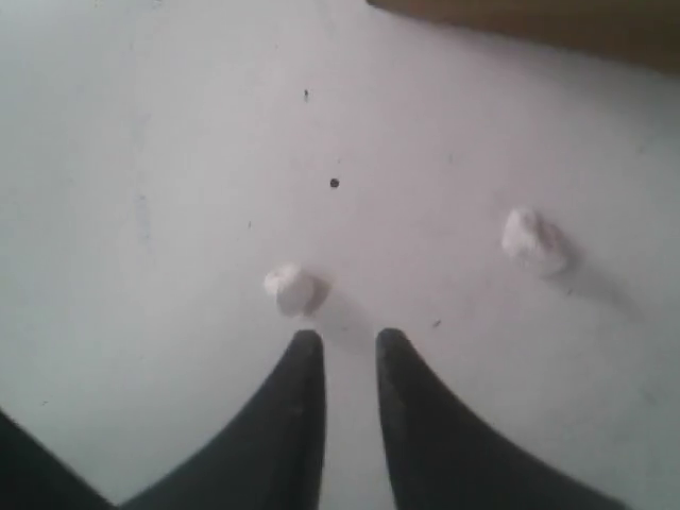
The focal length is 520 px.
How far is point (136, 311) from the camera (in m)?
0.261
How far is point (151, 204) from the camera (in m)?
0.261
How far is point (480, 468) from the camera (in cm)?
6.6
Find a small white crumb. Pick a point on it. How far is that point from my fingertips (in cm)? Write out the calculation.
Where the fingertips would meet: at (345, 380), depth ≈ 12.0 cm
Small white crumb: at (532, 243), depth ≈ 21.0 cm
Ahead = object depth - fingertip depth = 21.0 - 12.0 = 9.0 cm
Right of the fingertips ≈ 7.6 cm
Down from the fingertips ≈ -2.9 cm
Distance = √(ahead² + right² + down²) = √(9.0² + 7.6² + (-2.9)²) = 12.1 cm
